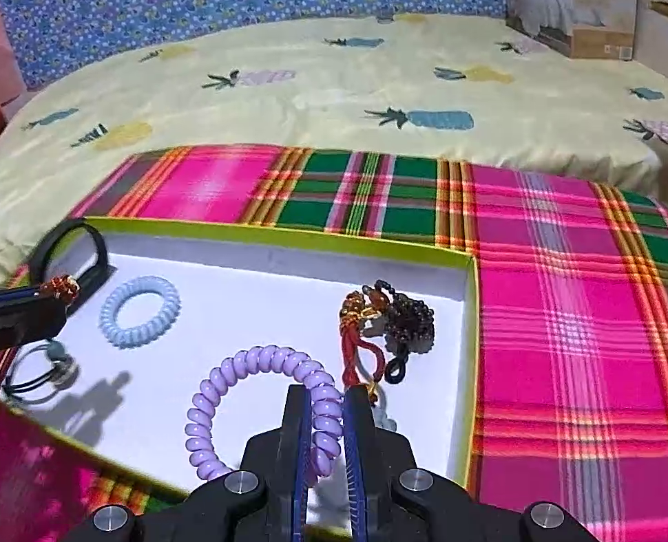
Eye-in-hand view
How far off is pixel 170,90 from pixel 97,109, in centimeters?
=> I get 18.0 centimeters.
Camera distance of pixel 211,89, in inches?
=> It's 31.7 inches away.
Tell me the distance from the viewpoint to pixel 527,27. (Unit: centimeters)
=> About 116.6 centimeters.
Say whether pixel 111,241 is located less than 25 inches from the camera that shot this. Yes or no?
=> yes
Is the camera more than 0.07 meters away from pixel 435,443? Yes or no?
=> yes
